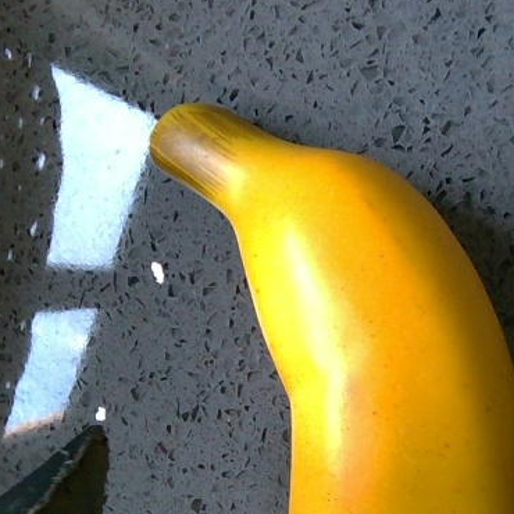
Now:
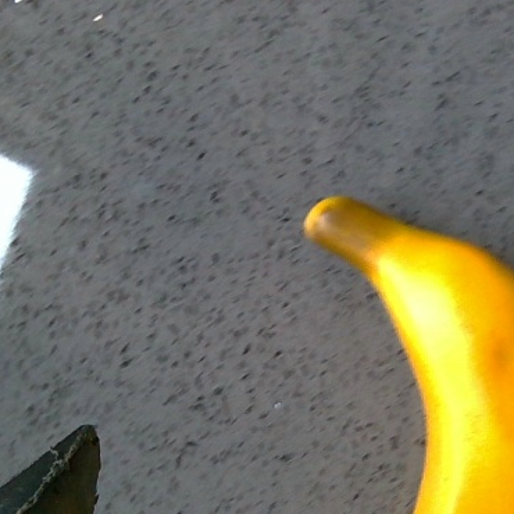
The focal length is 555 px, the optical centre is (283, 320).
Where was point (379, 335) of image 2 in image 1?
out of view
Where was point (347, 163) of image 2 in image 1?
out of view
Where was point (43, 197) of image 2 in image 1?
hidden
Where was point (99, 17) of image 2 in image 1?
out of view
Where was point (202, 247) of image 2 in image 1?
out of view
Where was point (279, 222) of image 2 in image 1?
out of view
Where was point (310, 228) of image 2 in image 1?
out of view
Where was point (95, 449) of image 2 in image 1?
on the gripper
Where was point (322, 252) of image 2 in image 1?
out of view
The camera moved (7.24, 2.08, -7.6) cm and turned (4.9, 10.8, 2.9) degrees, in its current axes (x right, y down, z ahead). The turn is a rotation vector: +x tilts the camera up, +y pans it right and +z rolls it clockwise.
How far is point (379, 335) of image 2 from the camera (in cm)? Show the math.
Same point in image 1: out of view, so can't triangulate
Depth ≈ 17.6 cm
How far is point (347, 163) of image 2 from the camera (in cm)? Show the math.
Same point in image 1: out of view, so can't triangulate
Depth ≈ 17.9 cm
